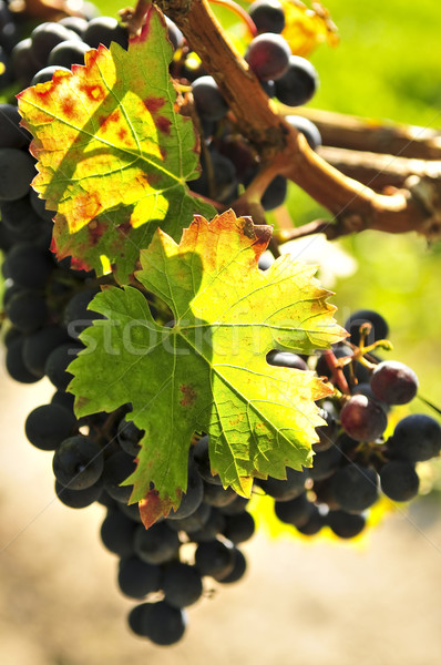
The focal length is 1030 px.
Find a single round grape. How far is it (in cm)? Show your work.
Pixel: (42, 347)
Opposite edges: (28, 367), (59, 326)
Span in pixels = √((59 − 28)² + (367 − 326)²) = 51 px
Real span ≈ 1.5 cm
Depth = focal length × real span / span in pixels = 1030 × 1.5 / 51 = 30.3 cm
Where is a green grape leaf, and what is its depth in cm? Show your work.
Pixel: (211, 357)
Opposite edges: (173, 505), (244, 217)
Span in pixels = √((244 − 173)² + (505 − 217)²) = 297 px
Real span ≈ 7.3 cm
Depth = focal length × real span / span in pixels = 1030 × 7.3 / 297 = 25.3 cm
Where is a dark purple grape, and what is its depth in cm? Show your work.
Pixel: (78, 462)
Opposite edges: (74, 489), (81, 436)
Span in pixels = √((81 − 74)² + (489 − 436)²) = 53 px
Real span ≈ 1.4 cm
Depth = focal length × real span / span in pixels = 1030 × 1.4 / 53 = 27.2 cm
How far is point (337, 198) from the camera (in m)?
0.311
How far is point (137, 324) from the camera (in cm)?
24.8
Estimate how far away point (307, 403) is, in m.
0.252
